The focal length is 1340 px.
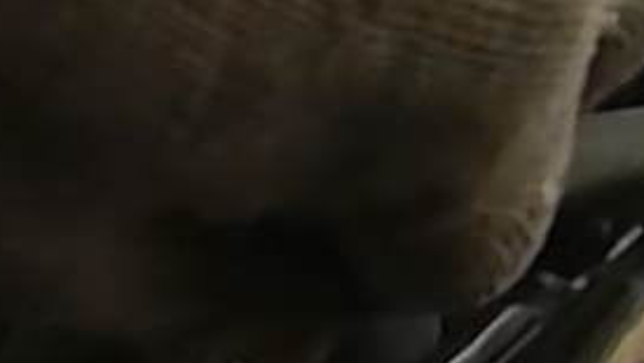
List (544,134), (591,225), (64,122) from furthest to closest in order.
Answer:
(591,225), (544,134), (64,122)

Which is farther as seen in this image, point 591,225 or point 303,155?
point 591,225

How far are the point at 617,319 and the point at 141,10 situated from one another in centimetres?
25.8

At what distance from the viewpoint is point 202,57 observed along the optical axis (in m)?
0.108

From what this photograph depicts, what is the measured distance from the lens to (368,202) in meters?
0.127

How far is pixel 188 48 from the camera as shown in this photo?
107 mm

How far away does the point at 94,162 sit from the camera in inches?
4.46

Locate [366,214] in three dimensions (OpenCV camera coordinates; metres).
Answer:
(0.004, 0.003, 0.130)

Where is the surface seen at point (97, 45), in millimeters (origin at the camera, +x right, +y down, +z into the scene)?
(-18, -11, 105)

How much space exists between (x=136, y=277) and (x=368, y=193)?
0.027 m

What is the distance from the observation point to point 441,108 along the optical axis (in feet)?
0.385

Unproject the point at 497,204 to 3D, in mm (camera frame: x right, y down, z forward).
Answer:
(17, 2, 135)

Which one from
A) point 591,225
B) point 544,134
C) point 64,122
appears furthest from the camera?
point 591,225

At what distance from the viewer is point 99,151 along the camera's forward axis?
0.112 metres

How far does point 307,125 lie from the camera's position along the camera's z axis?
0.376 ft

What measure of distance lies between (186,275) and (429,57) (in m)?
0.040

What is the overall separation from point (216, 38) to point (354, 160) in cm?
1.9

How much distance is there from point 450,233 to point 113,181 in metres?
0.038

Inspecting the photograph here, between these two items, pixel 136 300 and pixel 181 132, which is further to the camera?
pixel 136 300

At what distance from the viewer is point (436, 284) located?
151 millimetres

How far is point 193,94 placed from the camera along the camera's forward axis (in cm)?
10.9

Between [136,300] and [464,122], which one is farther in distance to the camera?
[136,300]
